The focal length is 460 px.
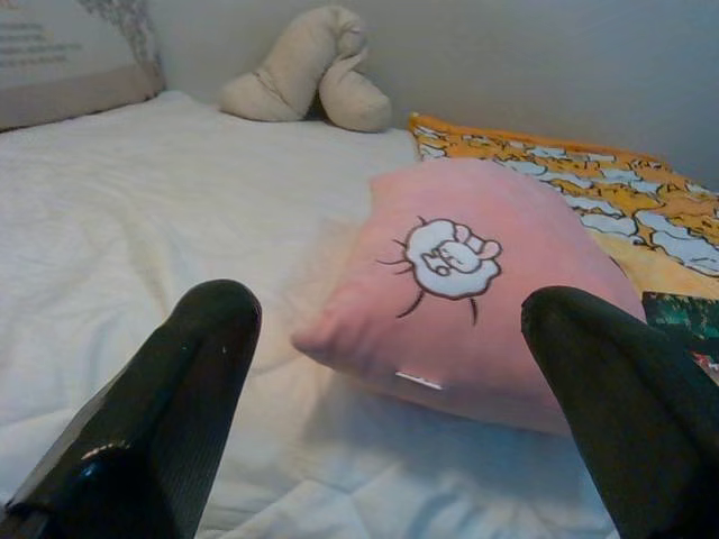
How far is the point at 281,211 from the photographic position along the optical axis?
2.253 ft

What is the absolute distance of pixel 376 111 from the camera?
1.229 meters

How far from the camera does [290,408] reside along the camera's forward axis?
36.1 centimetres

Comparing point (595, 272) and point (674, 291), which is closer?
point (595, 272)

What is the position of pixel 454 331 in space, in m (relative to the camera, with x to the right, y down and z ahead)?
(0.057, 0.038, 0.290)

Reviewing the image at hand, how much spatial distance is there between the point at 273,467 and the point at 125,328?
18.8 centimetres

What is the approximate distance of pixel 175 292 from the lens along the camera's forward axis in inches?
18.11

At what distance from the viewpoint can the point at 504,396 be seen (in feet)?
0.922

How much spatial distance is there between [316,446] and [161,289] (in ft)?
0.771

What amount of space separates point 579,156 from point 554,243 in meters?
1.036

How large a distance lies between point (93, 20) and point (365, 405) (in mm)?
1162

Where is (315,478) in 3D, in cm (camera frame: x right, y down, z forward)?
(-3.6, 14.8, 32.9)

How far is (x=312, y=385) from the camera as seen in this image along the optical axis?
38.0 centimetres

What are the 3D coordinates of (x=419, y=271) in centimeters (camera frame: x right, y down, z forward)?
(3.8, 0.0, 31.8)

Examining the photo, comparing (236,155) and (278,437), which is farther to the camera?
(236,155)

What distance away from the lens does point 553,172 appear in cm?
107.8

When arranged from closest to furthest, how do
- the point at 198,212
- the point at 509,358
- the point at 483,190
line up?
the point at 509,358 < the point at 483,190 < the point at 198,212

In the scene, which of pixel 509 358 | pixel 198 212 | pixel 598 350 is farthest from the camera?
pixel 198 212

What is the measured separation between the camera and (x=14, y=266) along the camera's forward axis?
459 mm

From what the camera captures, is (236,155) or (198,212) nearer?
(198,212)

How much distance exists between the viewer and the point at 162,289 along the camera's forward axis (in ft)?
1.512

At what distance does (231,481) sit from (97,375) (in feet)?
0.461

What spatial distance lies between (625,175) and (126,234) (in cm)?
111.2
